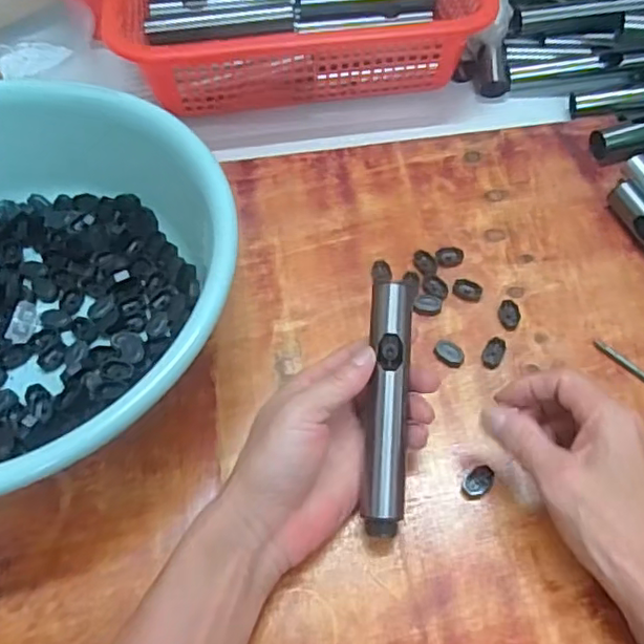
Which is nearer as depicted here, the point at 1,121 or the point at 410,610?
the point at 410,610

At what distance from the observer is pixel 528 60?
24.24 inches

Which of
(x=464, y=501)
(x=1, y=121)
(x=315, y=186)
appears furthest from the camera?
(x=315, y=186)

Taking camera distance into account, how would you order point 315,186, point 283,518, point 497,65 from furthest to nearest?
point 497,65
point 315,186
point 283,518

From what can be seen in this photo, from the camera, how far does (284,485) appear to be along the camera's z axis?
13.43 inches

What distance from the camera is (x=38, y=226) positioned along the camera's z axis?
496mm

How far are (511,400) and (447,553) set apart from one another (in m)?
0.102

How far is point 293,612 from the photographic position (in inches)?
14.43

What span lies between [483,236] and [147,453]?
11.96 inches

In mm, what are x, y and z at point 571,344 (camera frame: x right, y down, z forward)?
(182, 16, 450)

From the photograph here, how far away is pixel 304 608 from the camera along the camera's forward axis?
0.367 meters

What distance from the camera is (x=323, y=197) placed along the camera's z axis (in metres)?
0.526

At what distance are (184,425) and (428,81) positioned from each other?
0.385 meters

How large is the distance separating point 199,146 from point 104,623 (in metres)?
0.298

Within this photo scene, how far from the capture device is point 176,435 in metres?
0.422

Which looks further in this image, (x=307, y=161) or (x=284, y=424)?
(x=307, y=161)

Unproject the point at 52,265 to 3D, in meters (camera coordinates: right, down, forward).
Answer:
(-0.202, -0.043, 0.479)

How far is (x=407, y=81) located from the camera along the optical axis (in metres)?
0.580

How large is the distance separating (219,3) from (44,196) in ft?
0.849

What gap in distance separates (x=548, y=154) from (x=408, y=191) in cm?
13.4

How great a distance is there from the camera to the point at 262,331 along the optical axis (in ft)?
1.507

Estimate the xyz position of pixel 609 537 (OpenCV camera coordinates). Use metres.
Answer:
(0.147, 0.110, 0.316)

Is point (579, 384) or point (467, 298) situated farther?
point (467, 298)
